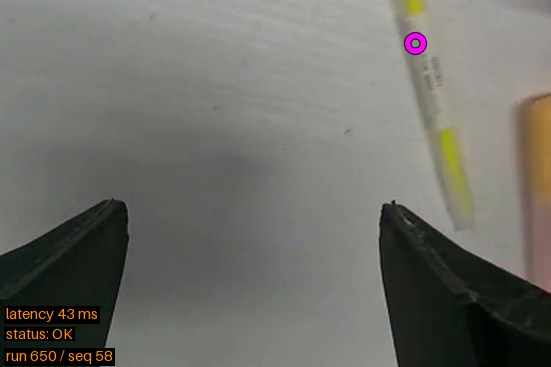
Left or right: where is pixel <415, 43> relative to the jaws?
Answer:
Right
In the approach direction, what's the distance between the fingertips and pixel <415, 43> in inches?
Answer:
Roughly 3.7 inches
